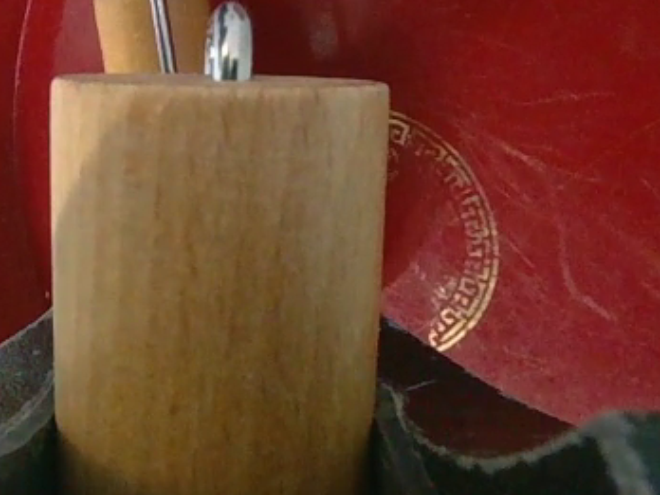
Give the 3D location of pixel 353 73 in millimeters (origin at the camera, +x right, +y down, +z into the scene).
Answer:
(6, -45, 211)

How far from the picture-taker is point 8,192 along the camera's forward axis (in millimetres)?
281

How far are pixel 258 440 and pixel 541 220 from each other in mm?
136

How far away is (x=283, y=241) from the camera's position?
74 mm

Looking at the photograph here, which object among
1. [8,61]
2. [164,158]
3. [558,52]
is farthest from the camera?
[8,61]

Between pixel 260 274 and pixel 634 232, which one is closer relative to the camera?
pixel 260 274

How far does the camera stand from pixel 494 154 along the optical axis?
7.86 inches

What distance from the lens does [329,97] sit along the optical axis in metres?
0.075

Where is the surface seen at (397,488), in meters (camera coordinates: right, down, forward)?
(0.006, 0.021, 0.075)

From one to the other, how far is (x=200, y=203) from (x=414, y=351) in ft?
0.132

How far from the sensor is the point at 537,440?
7.2 cm

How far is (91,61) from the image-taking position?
0.256 meters

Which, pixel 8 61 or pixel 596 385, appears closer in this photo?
pixel 596 385

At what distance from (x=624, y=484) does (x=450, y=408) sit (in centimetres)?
4.0

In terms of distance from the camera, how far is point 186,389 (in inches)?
2.94

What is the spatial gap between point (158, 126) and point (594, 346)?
0.507 feet

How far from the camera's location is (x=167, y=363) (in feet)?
0.244

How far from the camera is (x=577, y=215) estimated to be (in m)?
0.194

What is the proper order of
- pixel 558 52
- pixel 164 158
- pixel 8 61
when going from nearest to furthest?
1. pixel 164 158
2. pixel 558 52
3. pixel 8 61

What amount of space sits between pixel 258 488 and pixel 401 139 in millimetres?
143

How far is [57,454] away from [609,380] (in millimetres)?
153

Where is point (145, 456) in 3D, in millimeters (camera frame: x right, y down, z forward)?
(-17, 19, 76)
